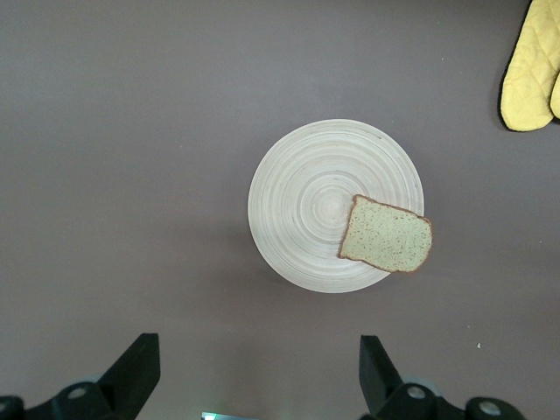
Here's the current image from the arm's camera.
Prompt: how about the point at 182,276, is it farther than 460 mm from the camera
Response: Yes

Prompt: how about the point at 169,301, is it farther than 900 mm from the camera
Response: No

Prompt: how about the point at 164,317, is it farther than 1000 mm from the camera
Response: No

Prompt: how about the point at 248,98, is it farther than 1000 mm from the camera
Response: No

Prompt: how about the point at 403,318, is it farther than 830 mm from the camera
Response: No

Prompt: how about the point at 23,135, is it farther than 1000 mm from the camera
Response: No

